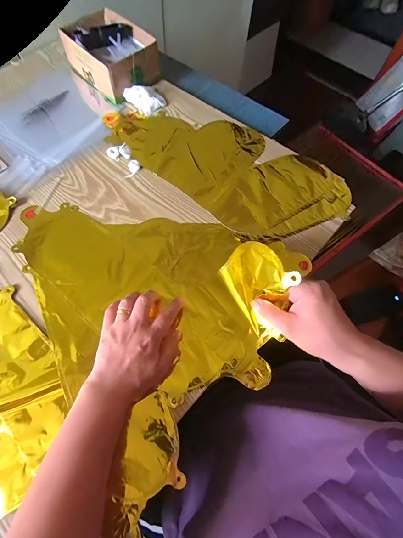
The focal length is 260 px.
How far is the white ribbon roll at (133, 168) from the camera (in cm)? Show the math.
Opposite edges: (131, 159), (131, 177)
Real size ≈ 3.3 cm
Size in the image = 177 − 159 = 18 px
Distance = focal length × real size / size in the image = 260 × 3.3 / 18 = 47.7 cm
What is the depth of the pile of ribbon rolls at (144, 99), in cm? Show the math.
Opposite edges: (126, 88), (156, 112)
Real size ≈ 8.0 cm
Size in the image = √((156 − 126)² + (112 − 88)²) = 38 px
Distance = focal length × real size / size in the image = 260 × 8.0 / 38 = 54.7 cm
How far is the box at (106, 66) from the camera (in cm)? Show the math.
Opposite edges: (74, 22), (119, 103)
Real size ≈ 20.1 cm
Size in the image = √((119 − 74)² + (103 − 22)²) = 93 px
Distance = focal length × real size / size in the image = 260 × 20.1 / 93 = 56.2 cm
